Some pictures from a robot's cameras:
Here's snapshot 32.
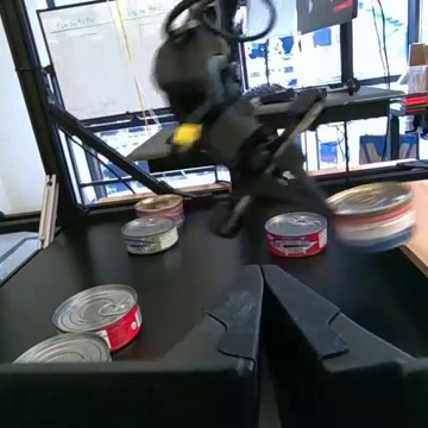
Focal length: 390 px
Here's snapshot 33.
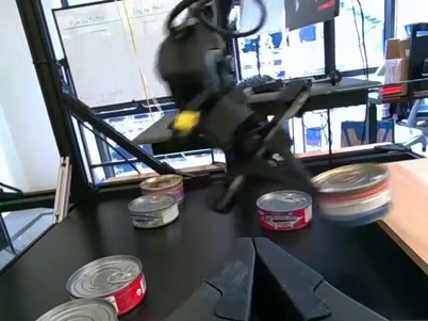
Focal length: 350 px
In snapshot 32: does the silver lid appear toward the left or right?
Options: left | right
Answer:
left
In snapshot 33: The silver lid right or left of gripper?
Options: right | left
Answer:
left
